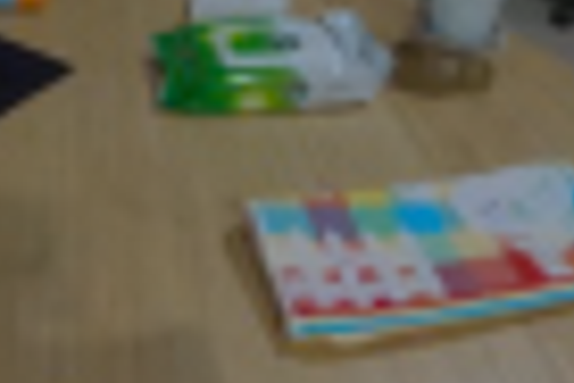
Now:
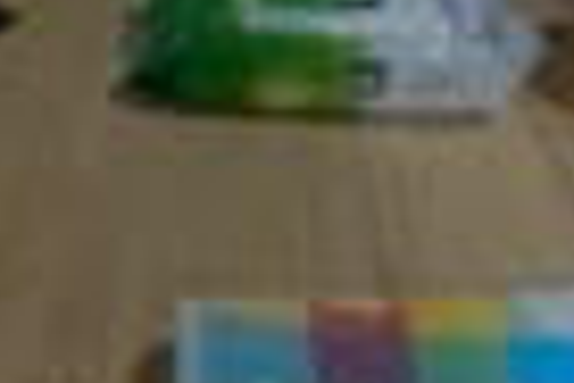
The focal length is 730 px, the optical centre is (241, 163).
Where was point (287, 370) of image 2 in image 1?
[300, 222]
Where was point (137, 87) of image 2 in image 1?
[167, 105]
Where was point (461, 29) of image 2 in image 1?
[346, 56]
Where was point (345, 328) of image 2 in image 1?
[319, 204]
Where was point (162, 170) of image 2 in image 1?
[198, 148]
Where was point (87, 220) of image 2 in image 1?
[170, 175]
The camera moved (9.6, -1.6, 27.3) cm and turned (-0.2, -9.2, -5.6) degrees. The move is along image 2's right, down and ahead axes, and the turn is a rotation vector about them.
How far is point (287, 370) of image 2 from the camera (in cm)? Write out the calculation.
Match in image 1: (300, 222)
Lens distortion: too large to triangulate
Depth by eye ≈ 20.1 cm
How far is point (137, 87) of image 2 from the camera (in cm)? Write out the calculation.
Match in image 1: (167, 105)
Lens distortion: small
With the camera's turn undone = (167, 105) rotated by (0.2, 9.2, 5.6) degrees = (290, 101)
Shift in x = 290 - 137 = 153 px
Pixels from centre = 290 - 241 = 49 px
Depth = (focal length × move right - pixels from centre × move ahead) / shift = (730 × 9.6 - 49 × 27.3) / 153 = (7008 - 1337.7) / 153 = 5670.3 / 153 = 37.1 cm
